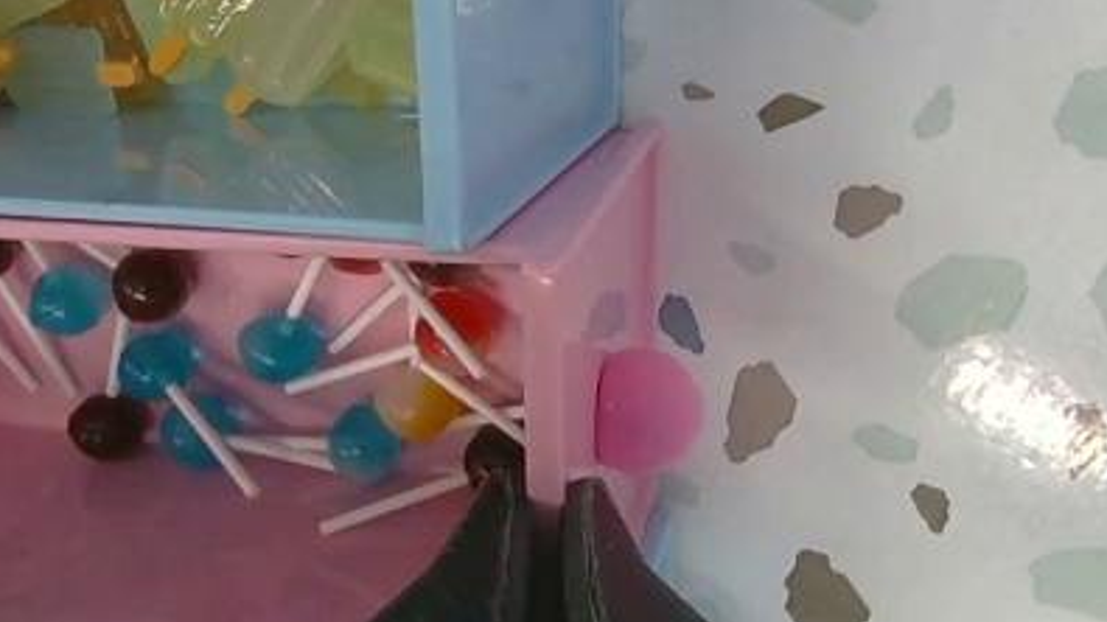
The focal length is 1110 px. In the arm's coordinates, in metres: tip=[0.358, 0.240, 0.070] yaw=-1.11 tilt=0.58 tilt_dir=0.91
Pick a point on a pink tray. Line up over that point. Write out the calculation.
Pink tray: at (60, 578)
Going straight down, the gripper lands at: (637, 360)
Offset right in the picture ≈ -0.089 m
Offset up in the picture ≈ -0.031 m
Picture right, in the arm's axes = (cos(yaw), sin(yaw)) = (cos(-1.11), sin(-1.11)) = (0.445, -0.896)
Picture up, in the arm's axes = (-sin(yaw), cos(yaw)) = (0.896, 0.445)
Move = offset right × picture right + offset up × picture up = -0.089 × (0.445, -0.896) + (-0.031) × (0.896, 0.445) = (-0.067, 0.066) m
Target = tip + move = (0.358, 0.240) + (-0.067, 0.066) = (0.291, 0.306) m
Length of the move = √((-0.067)² + 0.066²) = 0.094 m
Lined up to begin with (within 0.02 m)? 0.094 ≥ 0.02, so no
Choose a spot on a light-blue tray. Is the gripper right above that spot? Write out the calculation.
Light-blue tray: at (531, 74)
Going straight down, the gripper lands at: (637, 360)
Offset right in the picture ≈ -0.005 m
Offset up in the picture ≈ 0.055 m
Picture right, in the arm's axes = (cos(yaw), sin(yaw)) = (cos(-1.11), sin(-1.11)) = (0.445, -0.896)
Picture up, in the arm's axes = (-sin(yaw), cos(yaw)) = (0.896, 0.445)
Move = offset right × picture right + offset up × picture up = -0.005 × (0.445, -0.896) + 0.055 × (0.896, 0.445) = (0.047, 0.029) m
Target = tip + move = (0.358, 0.240) + (0.047, 0.029) = (0.405, 0.269) m
Length of the move = √(0.047² + 0.029²) = 0.055 m
Lined up (within 0.02 m)? 0.055 ≥ 0.02, so no
